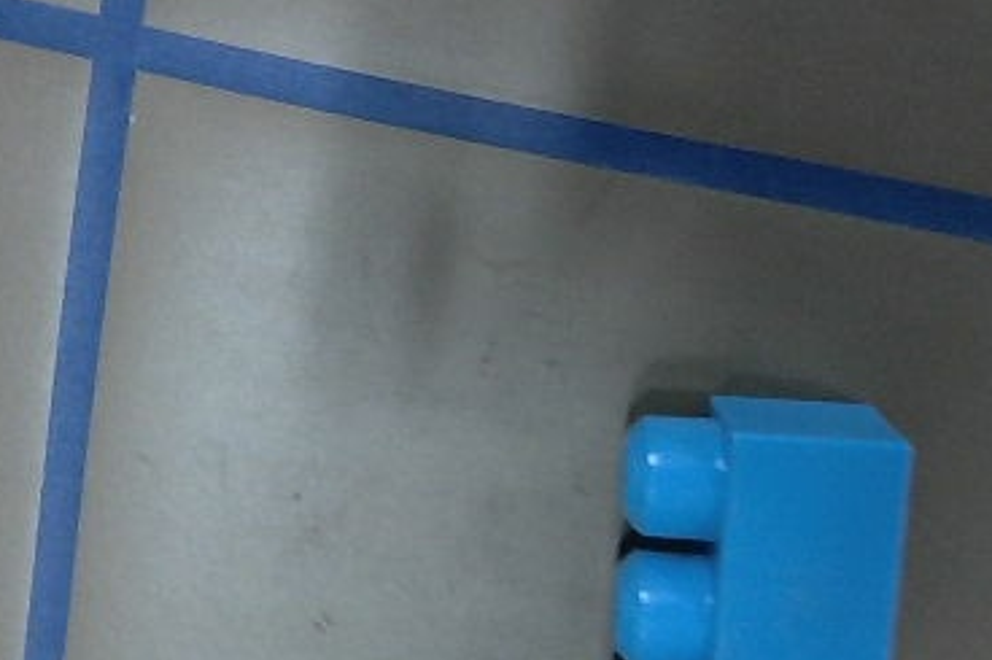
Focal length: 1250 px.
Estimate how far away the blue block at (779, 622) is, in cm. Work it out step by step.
Real size ≈ 5.8 cm
Endpoints: (614, 607), (896, 633)
Size in pixels = √((896 - 614)² + (633 - 607)²) = 283 px
Distance = focal length · real size / size in pixels = 1250 · 5.8 / 283 = 25.6 cm
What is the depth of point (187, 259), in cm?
27.2
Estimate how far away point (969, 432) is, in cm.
27.4
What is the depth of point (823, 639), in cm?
25.0
